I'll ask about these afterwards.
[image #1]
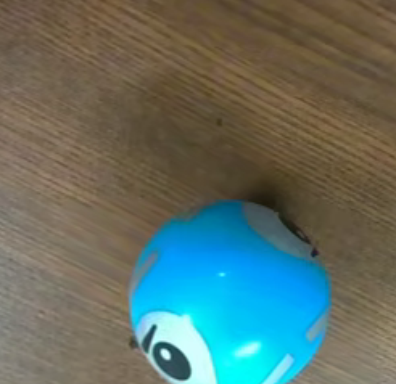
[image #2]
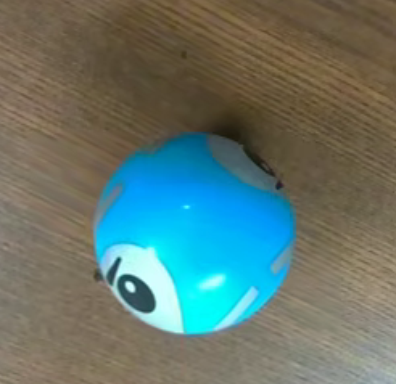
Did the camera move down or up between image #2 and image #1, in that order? Up.
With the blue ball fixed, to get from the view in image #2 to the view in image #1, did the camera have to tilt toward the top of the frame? Yes.
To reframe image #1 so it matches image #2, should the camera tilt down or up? Down.
